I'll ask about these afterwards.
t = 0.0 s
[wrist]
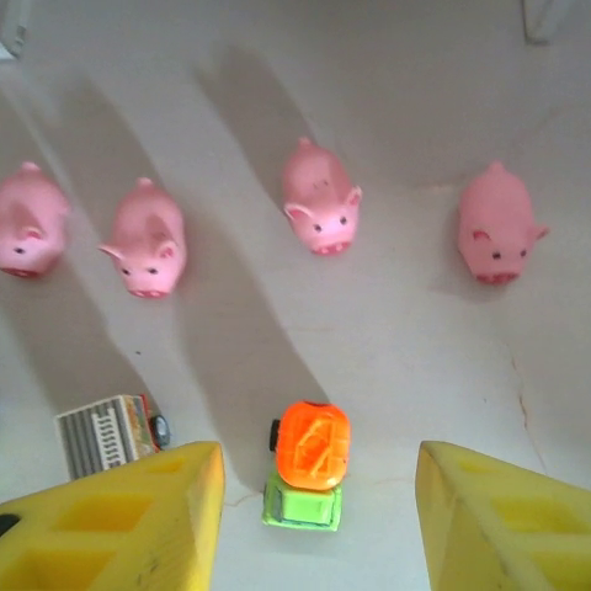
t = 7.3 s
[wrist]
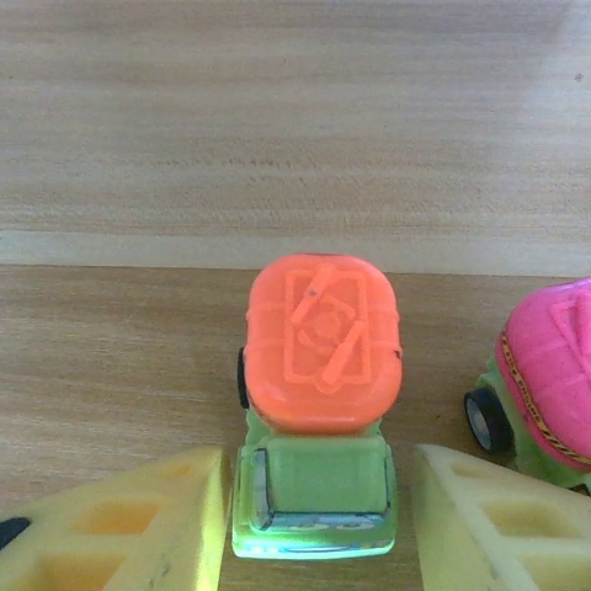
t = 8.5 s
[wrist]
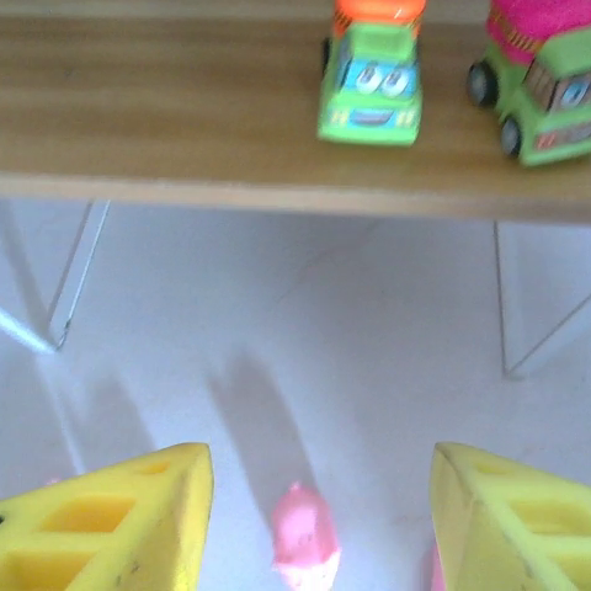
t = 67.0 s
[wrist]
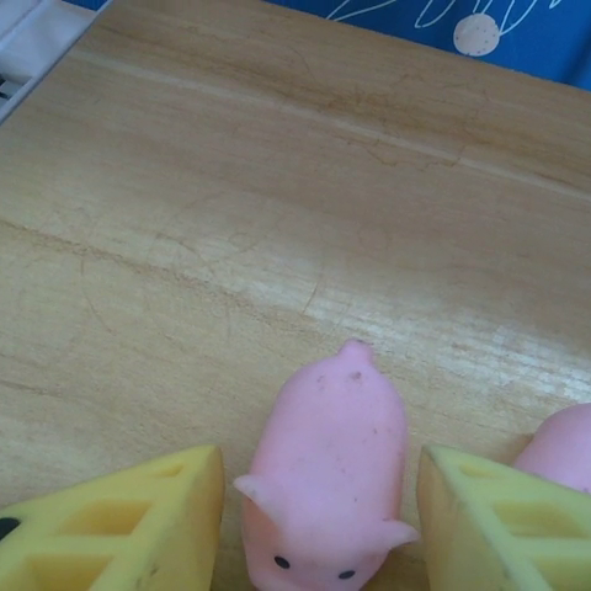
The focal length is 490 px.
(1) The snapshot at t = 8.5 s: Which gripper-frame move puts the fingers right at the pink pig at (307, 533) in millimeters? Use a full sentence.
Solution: The arm brings its fingertips to the pink pig at (307, 533) by translating the gripper 6 mm left, 129 mm down and 83 mm forward.
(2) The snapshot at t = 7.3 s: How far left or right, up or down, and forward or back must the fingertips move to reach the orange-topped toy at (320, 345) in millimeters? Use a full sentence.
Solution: Along the gripper's own axes, the orange-topped toy at (320, 345) is offset from the fingertips by 0 mm left, 31 mm up and 4 mm back.
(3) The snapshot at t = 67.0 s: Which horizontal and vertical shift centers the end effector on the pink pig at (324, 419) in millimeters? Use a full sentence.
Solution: The horizontal and vertical correction to target the pink pig at (324, 419) is 0 mm right and 13 mm up.
